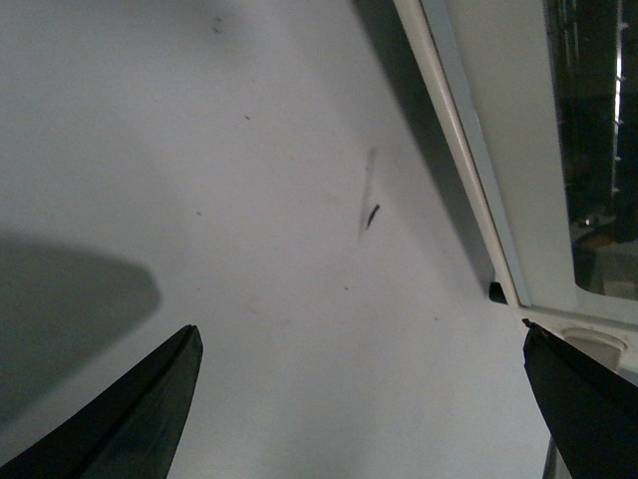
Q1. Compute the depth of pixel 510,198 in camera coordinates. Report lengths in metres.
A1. approx. 0.187 metres

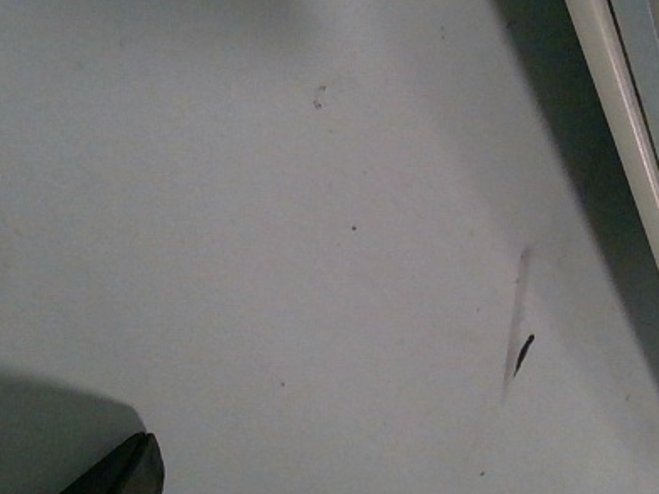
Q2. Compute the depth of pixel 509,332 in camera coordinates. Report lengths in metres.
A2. approx. 0.176 metres

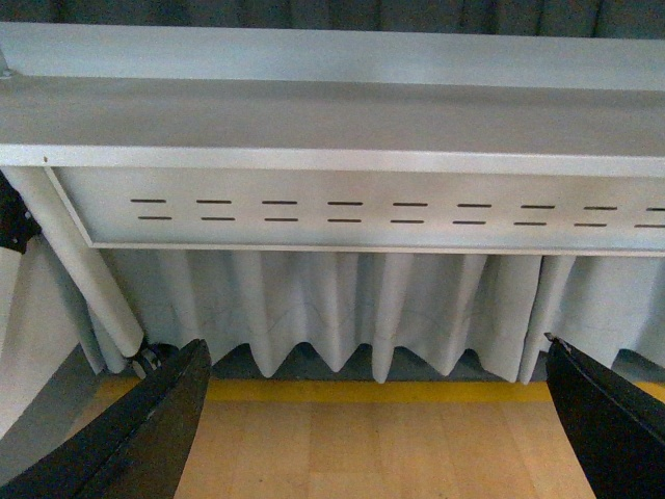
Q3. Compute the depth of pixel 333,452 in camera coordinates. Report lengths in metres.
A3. approx. 0.694 metres

